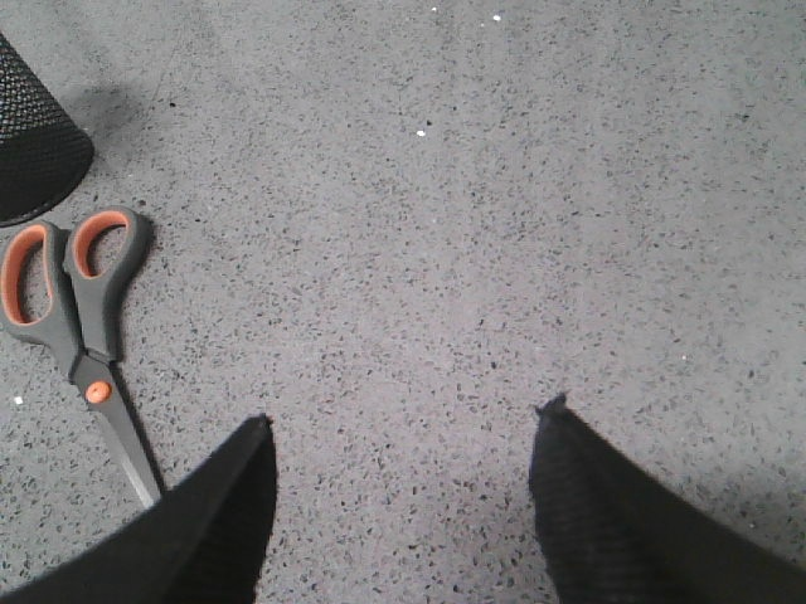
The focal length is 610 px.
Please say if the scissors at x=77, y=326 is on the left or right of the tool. left
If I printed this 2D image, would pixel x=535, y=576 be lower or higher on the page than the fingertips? lower
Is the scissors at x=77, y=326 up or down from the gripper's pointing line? down
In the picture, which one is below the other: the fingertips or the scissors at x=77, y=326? the fingertips
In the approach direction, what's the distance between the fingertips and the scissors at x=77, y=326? 17.1 cm
